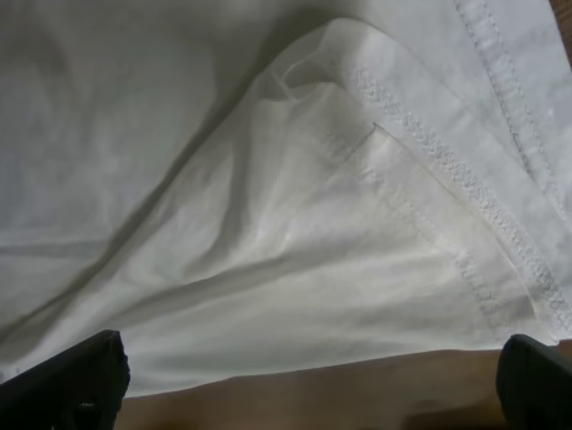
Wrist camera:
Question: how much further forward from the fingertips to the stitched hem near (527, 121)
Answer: Still 5.3 cm.

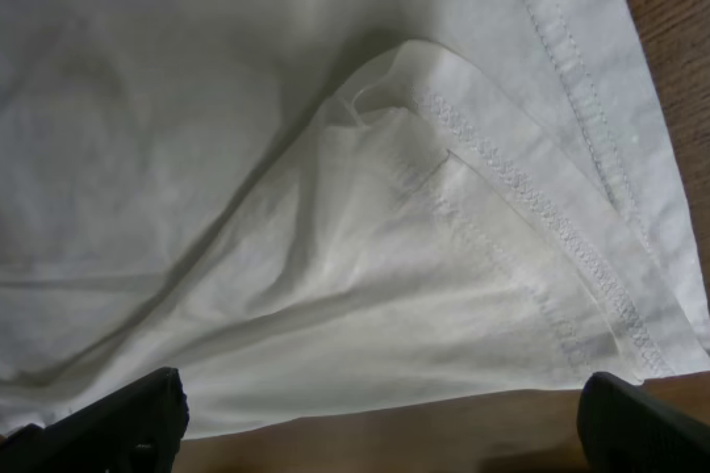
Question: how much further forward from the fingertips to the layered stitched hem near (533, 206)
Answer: Still 6.4 cm.

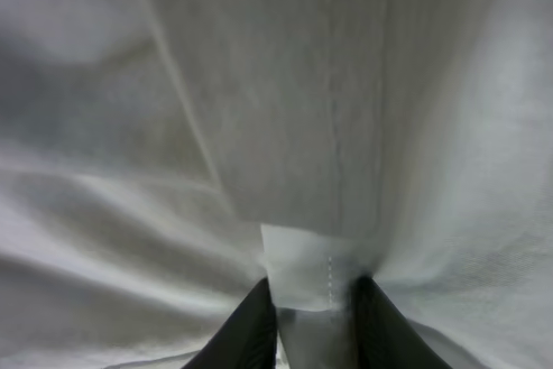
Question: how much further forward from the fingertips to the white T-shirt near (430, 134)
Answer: Still 1.6 cm.

